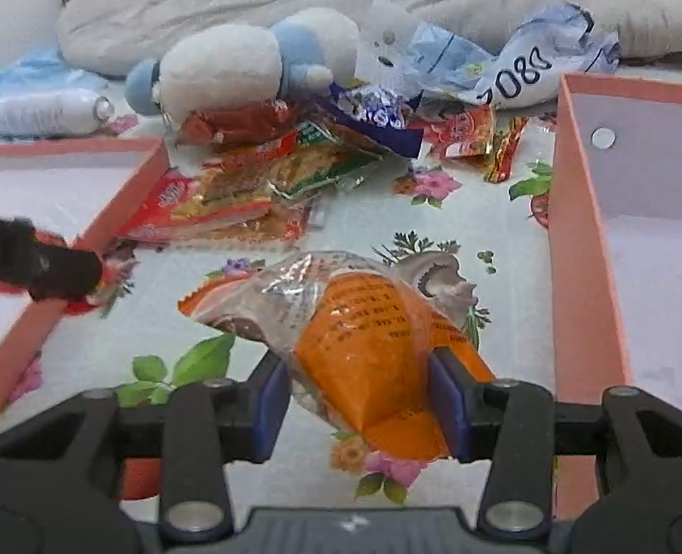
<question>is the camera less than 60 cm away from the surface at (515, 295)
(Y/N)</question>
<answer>Y</answer>
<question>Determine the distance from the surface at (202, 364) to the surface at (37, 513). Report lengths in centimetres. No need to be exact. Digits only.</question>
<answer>29</answer>
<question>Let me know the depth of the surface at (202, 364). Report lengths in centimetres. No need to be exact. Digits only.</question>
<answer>33</answer>
